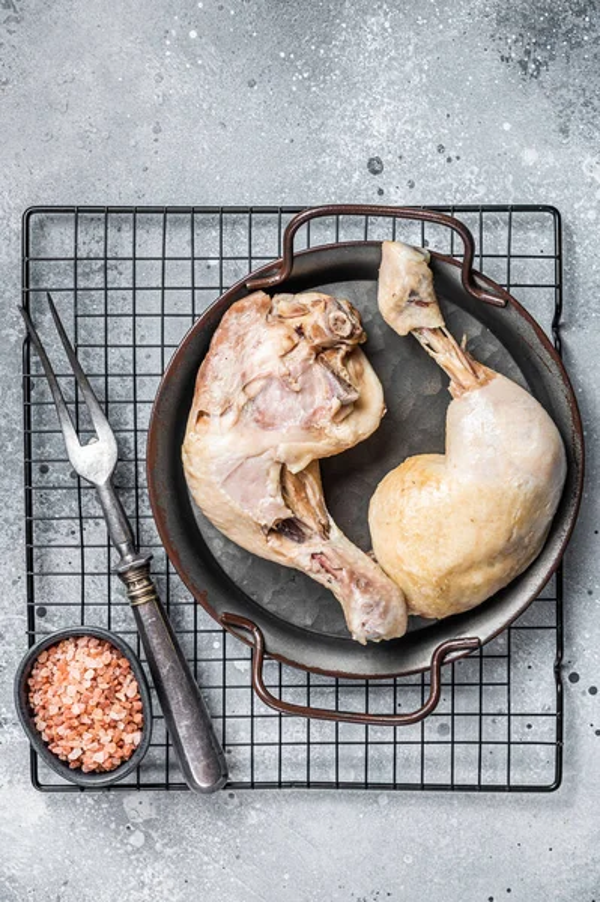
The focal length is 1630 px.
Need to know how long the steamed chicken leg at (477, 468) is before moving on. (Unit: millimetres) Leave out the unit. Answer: 191
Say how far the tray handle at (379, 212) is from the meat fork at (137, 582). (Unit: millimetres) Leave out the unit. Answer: 247
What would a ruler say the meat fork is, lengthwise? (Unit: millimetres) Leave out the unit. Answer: 296
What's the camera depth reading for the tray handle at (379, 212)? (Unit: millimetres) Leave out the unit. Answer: 875
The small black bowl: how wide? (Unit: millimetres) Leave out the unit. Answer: 75
